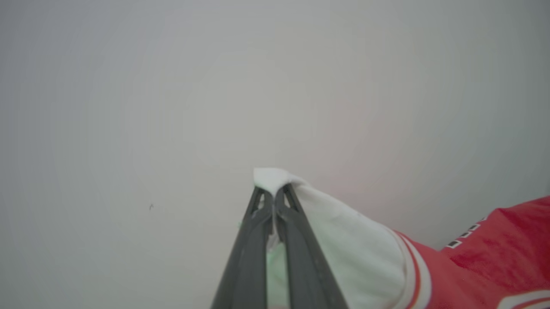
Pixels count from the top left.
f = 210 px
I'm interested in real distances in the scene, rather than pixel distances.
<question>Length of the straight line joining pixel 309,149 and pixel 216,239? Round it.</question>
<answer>Around 8in, point to point.</answer>
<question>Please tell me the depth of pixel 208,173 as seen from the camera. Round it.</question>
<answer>Depth: 13in.</answer>
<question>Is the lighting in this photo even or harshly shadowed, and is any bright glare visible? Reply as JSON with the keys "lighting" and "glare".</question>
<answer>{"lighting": "even", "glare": false}</answer>
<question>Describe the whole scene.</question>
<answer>A dark two-fingered gripper reaches up from the bottom of the view and meets a piece of white and red cloth. The cloth extends to the right edge, where the red part has some white markings. Behind it is a plain, pale grey surface.</answer>
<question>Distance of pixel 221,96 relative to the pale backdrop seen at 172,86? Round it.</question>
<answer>I'd say 3in.</answer>
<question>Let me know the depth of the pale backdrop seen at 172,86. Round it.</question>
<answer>The camera is 12in from the pale backdrop seen at 172,86.</answer>
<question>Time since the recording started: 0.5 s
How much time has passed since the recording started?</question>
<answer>0.5 seconds have passed since the recording started.</answer>
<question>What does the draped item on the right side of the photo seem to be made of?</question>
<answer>Soft fabric or cloth</answer>
